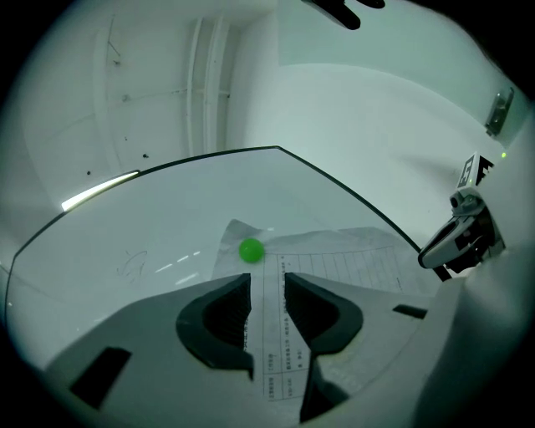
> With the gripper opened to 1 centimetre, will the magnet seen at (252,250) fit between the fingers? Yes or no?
No
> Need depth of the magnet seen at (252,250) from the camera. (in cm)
14.5 centimetres
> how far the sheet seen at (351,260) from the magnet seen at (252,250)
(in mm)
136 millimetres
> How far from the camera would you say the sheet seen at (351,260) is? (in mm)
151 millimetres
